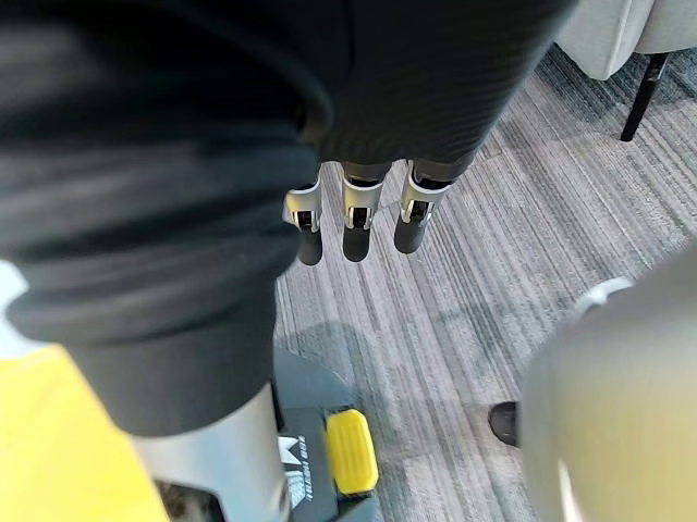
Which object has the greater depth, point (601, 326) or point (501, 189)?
point (501, 189)

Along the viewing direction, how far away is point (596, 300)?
7.3 in

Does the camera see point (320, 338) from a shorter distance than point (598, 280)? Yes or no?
no

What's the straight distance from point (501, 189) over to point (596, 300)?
19.6 in

